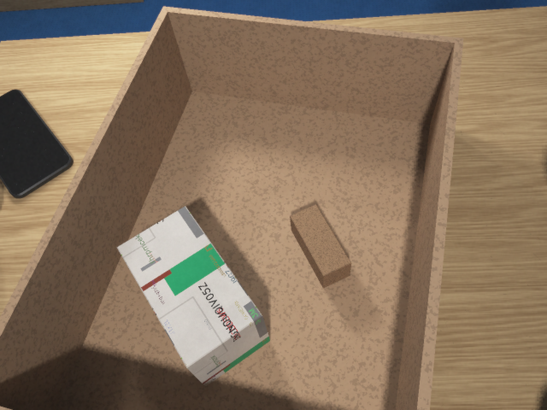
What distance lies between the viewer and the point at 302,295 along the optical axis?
1.549ft

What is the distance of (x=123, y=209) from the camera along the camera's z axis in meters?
0.50

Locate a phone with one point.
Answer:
[27,147]

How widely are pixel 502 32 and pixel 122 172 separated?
0.49 meters

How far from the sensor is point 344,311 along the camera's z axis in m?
0.46

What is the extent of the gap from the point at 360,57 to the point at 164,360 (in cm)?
34.7

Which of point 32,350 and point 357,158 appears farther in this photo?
point 357,158

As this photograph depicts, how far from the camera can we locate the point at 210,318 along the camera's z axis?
391 millimetres

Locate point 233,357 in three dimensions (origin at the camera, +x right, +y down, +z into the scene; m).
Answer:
(-0.034, 0.129, 0.423)

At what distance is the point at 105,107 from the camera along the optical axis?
61.7cm

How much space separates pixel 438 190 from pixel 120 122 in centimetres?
28.6

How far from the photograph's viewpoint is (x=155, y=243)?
428 mm

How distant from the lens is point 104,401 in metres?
0.44

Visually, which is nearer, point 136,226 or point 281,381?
point 281,381

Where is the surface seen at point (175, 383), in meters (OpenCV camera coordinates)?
(-0.086, 0.158, 0.440)

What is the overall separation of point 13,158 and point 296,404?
1.371 ft

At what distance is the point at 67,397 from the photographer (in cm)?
44.1

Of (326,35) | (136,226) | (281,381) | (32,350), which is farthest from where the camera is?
(136,226)
